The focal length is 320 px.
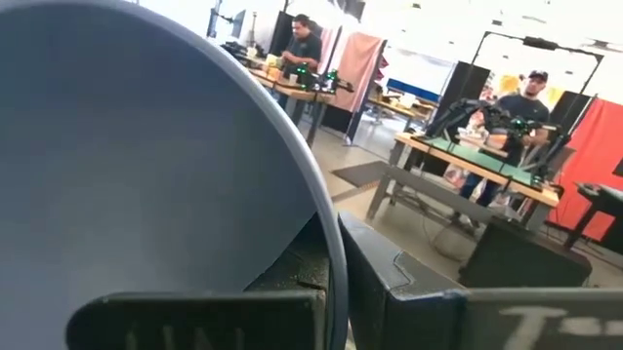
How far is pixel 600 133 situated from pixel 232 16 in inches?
194.53

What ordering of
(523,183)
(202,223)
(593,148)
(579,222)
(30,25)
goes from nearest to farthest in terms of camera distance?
1. (30,25)
2. (202,223)
3. (523,183)
4. (579,222)
5. (593,148)

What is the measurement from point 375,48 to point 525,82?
2.756 meters

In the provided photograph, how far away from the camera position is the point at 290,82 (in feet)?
13.028

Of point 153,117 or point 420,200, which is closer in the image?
point 153,117

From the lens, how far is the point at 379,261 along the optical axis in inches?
2.76

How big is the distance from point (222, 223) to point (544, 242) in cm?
282.6

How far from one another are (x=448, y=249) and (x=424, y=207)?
46.9 centimetres

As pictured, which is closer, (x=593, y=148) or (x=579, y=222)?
(x=579, y=222)

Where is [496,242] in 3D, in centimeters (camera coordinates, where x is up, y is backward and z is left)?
(-50.8, -238.5, -139.5)

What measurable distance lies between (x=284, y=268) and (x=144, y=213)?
0.091 m

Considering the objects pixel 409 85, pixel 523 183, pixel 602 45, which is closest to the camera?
pixel 523 183

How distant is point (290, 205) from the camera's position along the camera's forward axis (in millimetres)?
114

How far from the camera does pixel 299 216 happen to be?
113mm

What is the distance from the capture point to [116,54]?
4.08 inches

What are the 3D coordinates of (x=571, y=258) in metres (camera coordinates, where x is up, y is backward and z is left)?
(-0.572, -2.149, -1.772)

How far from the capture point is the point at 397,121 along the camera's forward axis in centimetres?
564.3

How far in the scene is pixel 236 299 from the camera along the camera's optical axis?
3.4 cm

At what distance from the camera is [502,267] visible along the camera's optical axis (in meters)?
2.385

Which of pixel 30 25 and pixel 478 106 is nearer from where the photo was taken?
pixel 30 25

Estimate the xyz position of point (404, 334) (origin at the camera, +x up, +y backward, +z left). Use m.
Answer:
(-0.028, -0.055, -0.016)

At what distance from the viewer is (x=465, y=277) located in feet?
8.397

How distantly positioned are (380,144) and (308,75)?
235.3cm
